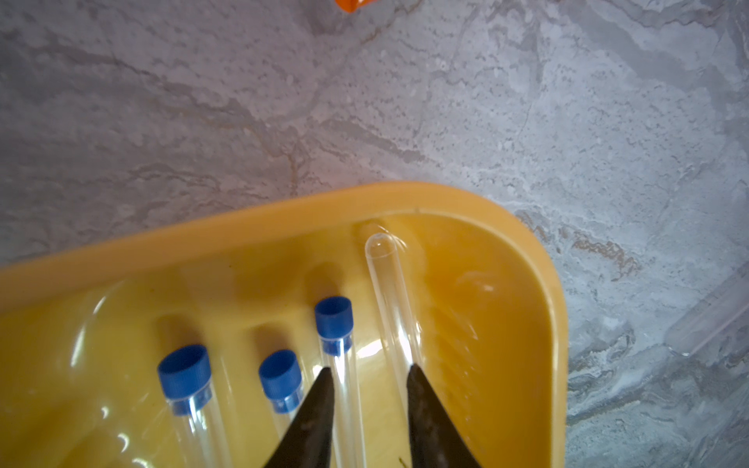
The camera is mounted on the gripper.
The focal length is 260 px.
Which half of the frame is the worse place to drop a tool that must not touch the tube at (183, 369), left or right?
left

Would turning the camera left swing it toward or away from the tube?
toward

